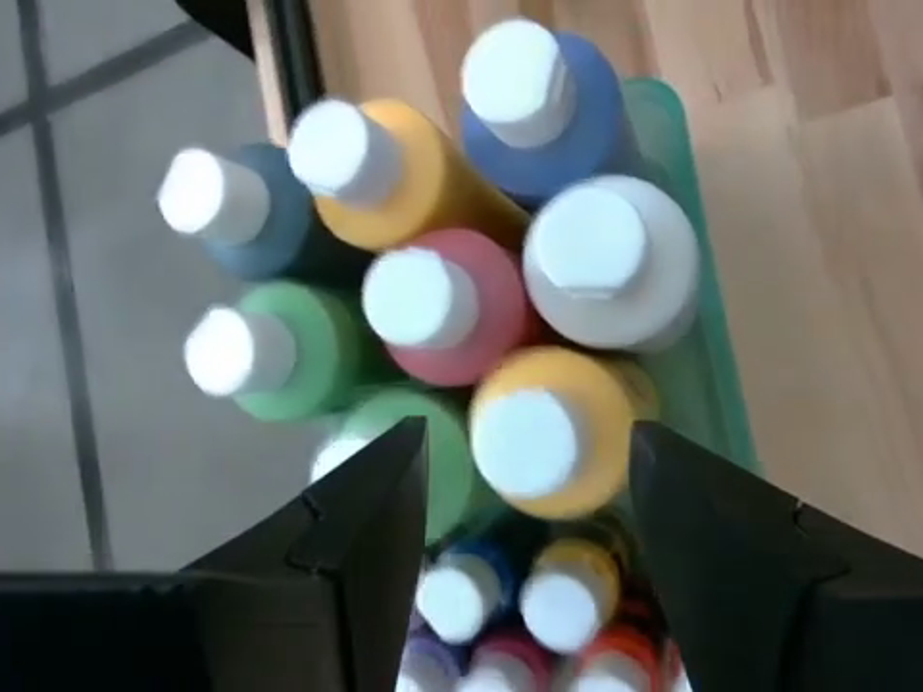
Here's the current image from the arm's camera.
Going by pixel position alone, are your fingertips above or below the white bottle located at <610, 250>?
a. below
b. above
a.
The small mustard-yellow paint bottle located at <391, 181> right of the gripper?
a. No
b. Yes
a.
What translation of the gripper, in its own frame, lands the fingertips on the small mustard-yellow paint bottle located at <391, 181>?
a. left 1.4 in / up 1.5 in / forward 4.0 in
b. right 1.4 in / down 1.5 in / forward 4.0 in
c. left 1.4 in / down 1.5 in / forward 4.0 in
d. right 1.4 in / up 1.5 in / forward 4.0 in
a.
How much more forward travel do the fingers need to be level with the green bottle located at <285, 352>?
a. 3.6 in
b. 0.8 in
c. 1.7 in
a.
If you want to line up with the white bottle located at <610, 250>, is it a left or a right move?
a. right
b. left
a.
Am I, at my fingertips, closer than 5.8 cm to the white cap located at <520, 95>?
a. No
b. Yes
a.
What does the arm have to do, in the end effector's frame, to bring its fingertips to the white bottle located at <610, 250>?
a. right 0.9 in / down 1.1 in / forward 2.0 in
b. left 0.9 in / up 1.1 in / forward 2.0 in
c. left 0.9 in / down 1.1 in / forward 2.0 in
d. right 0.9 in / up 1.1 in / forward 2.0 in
d.
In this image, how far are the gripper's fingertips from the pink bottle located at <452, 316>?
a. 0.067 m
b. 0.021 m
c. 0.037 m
a.
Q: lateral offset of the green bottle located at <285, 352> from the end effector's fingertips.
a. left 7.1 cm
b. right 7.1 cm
a.
